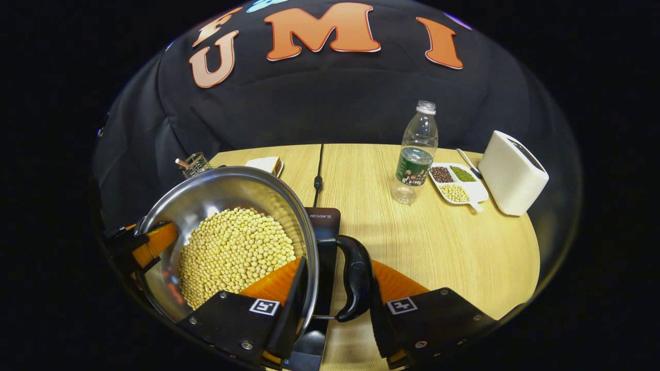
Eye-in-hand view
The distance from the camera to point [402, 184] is 30 centimeters.
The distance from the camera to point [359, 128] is 55 centimeters.
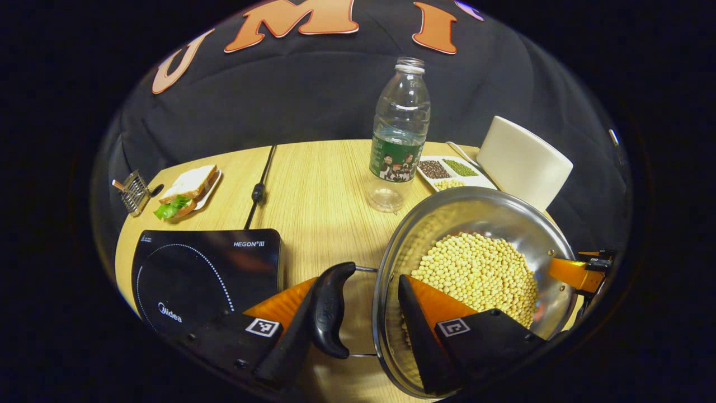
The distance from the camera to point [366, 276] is 18 centimeters.
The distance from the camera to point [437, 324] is 7 centimeters.
